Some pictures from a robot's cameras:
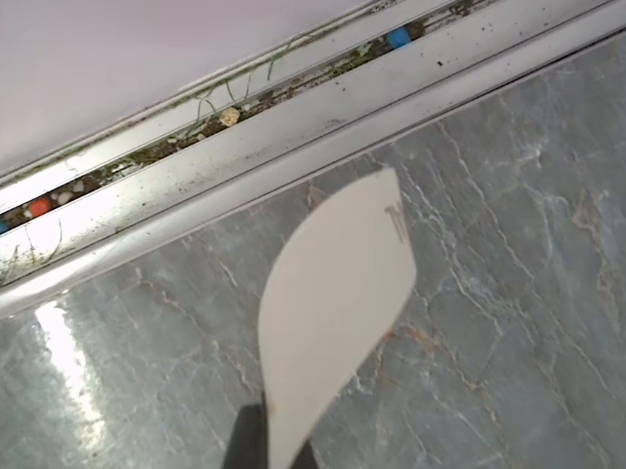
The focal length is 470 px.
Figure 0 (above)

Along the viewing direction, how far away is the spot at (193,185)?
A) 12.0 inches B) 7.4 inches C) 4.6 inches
B
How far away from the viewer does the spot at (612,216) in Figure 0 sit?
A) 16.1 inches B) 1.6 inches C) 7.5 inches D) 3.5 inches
C
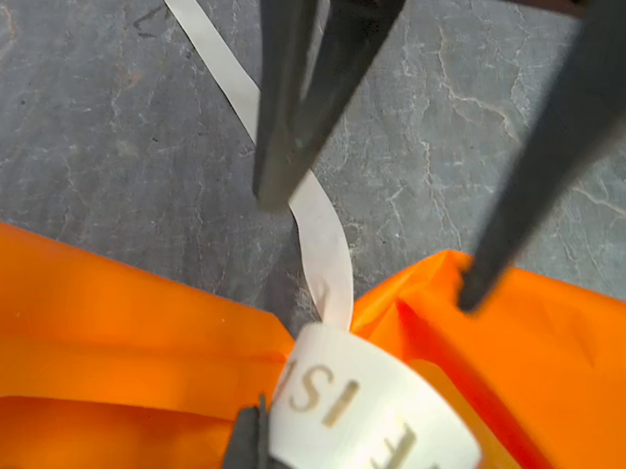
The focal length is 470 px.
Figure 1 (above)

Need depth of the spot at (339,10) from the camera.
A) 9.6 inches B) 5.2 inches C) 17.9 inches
B
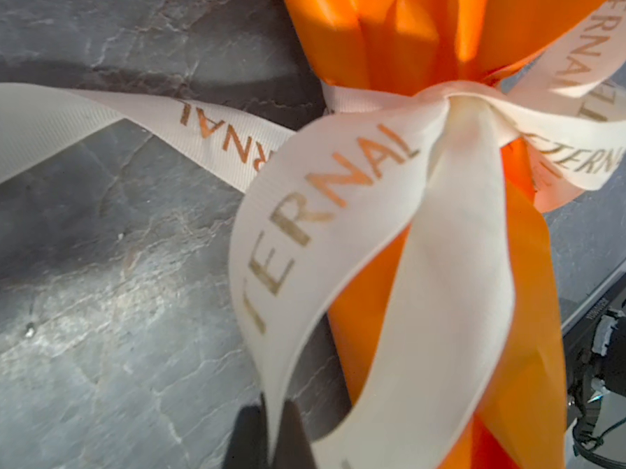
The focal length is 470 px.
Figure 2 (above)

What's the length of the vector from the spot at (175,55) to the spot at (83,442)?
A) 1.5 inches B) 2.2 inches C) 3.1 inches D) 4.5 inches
D
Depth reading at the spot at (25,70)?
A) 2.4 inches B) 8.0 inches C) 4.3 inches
C
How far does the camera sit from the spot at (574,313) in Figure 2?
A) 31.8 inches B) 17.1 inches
B
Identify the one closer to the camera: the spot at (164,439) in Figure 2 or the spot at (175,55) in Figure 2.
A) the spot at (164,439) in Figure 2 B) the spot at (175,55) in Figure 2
B
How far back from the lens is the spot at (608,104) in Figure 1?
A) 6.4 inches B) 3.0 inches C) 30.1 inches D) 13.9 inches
B
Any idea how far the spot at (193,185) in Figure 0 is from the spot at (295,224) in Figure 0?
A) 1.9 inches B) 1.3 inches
A
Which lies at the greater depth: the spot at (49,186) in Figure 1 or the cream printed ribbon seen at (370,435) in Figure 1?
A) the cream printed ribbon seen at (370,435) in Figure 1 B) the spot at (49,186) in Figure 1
B
